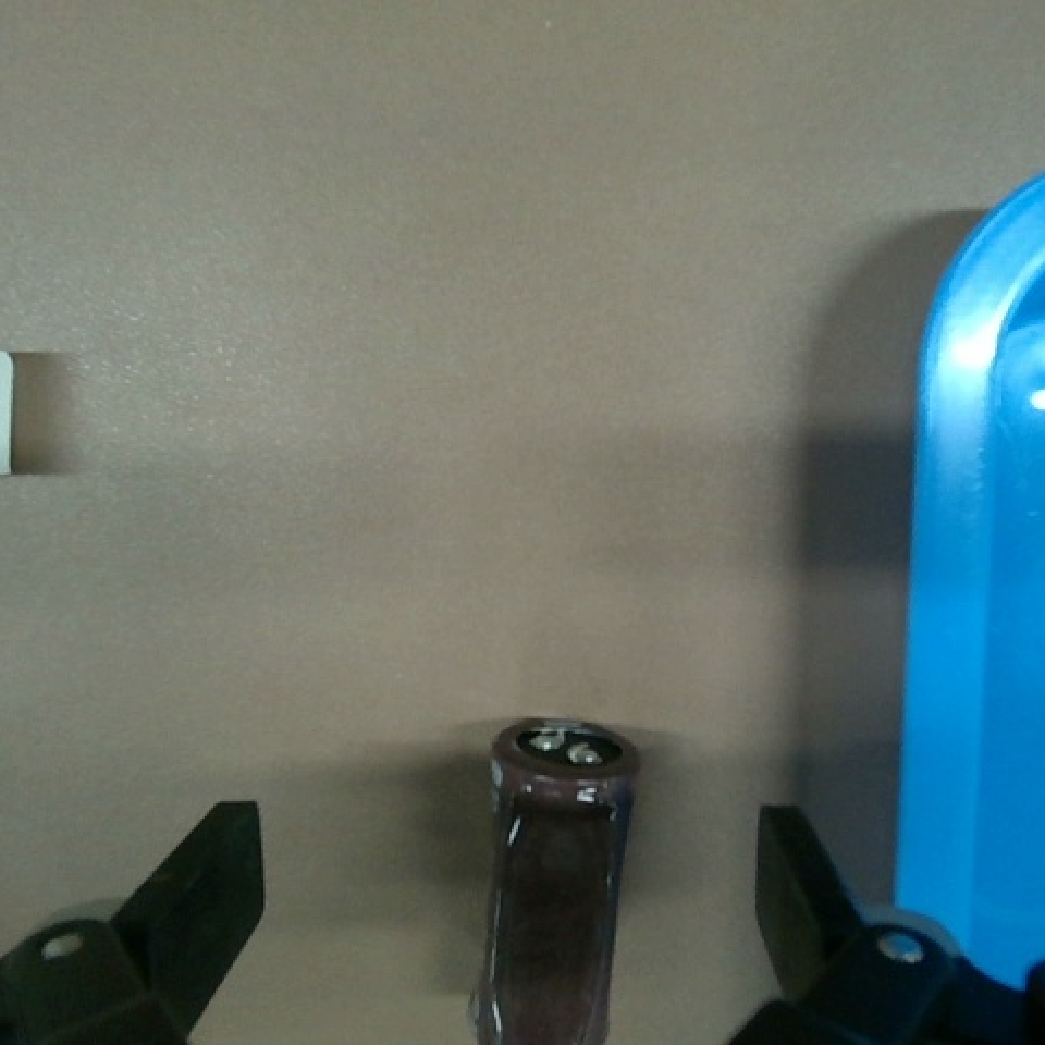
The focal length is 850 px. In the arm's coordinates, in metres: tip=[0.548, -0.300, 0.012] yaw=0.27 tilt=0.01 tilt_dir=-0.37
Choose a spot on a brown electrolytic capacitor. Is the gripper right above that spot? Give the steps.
Brown electrolytic capacitor: pixel (562, 773)
Where the gripper would land: (509, 850)
Offset right in the picture ≈ 0.011 m
Offset up in the picture ≈ 0.017 m
Picture right, in the arm's axes = (cos(yaw), sin(yaw)) = (cos(0.27), sin(0.27)) = (0.964, 0.267)
Picture up, in the arm's axes = (-sin(yaw), cos(yaw)) = (-0.267, 0.964)
Move = offset right * picture right + offset up * picture up = 0.011 * (0.964, 0.267) + 0.017 * (-0.267, 0.964) = (0.006, 0.019) m
New position = tip + move = (0.548, -0.300) + (0.006, 0.019) = (0.554, -0.281) m
Length of the move = sqrt(0.006^2 + 0.019^2) = 0.01992 m
Lined up (within 0.02 m)? 0.01992 < 0.02, so yes
